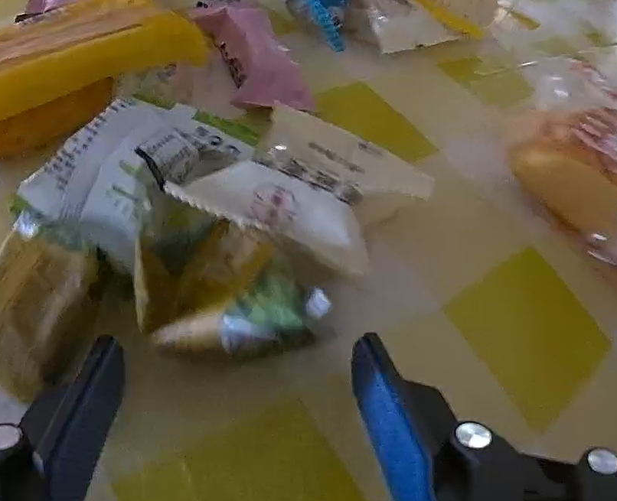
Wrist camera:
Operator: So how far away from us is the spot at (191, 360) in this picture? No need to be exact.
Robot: 0.13 m
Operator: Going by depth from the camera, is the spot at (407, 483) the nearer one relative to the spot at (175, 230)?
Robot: yes
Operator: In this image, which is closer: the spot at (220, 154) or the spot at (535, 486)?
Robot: the spot at (535, 486)
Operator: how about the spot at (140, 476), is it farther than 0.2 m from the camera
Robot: no
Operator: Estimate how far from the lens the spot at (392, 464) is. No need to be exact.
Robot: 0.09 m
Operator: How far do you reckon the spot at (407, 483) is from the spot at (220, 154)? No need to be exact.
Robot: 0.11 m
